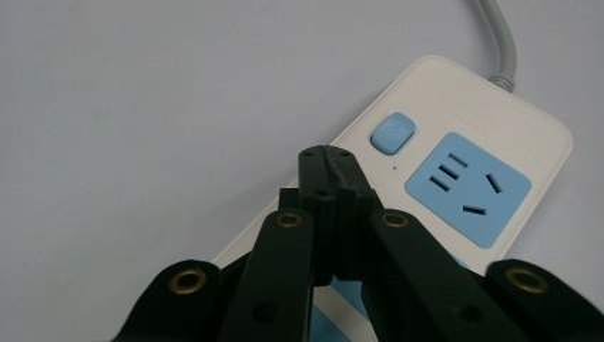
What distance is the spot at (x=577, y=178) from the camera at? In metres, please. Approx. 0.141m
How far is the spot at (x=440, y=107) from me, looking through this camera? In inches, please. Approx. 4.9in
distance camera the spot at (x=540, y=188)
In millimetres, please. Approx. 110mm
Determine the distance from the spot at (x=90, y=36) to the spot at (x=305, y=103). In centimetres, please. Approx. 14.8cm
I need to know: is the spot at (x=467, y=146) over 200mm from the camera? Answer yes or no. No
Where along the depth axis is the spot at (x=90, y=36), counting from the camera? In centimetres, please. Approx. 19.5cm
